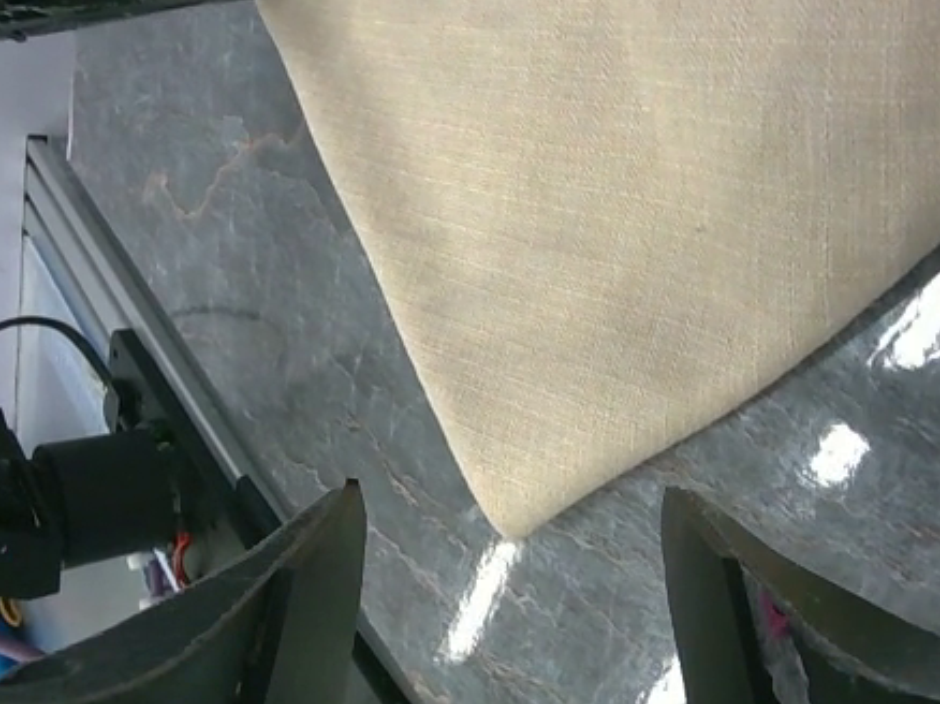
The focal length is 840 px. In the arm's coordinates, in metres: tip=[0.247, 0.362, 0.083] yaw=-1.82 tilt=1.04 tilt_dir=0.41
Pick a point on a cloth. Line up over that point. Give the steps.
Cloth: pixel (644, 123)
Where the gripper would land: (732, 456)
Offset right in the picture: about -0.015 m
Offset up in the picture: about 0.077 m
Picture right, in the arm's axes = (cos(yaw), sin(yaw)) = (cos(-1.82), sin(-1.82)) = (-0.247, -0.969)
Picture up, in the arm's axes = (-sin(yaw), cos(yaw)) = (0.969, -0.247)
Move = offset right * picture right + offset up * picture up = -0.015 * (-0.247, -0.969) + 0.077 * (0.969, -0.247) = (0.078, -0.004) m
Goal = tip + move = (0.247, 0.362) + (0.078, -0.004) = (0.325, 0.358) m
Length of the move = sqrt(0.078^2 + (-0.004)^2) = 0.078 m
Lined up to begin with (within 0.02 m)? 0.078 >= 0.02, so no
